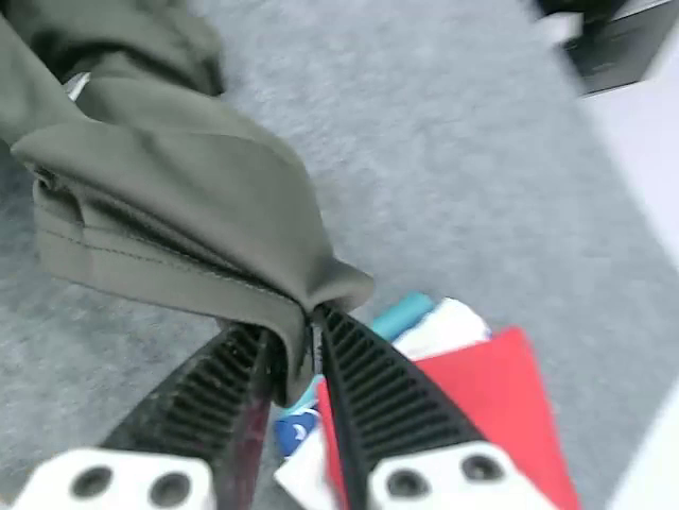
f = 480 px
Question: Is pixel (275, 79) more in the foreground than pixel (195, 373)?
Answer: no

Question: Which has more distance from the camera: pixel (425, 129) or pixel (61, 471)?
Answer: pixel (425, 129)

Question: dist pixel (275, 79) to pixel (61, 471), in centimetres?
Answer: 30 cm

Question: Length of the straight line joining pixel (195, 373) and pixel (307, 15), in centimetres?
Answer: 30 cm

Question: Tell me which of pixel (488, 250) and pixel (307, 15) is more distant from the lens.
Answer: pixel (488, 250)

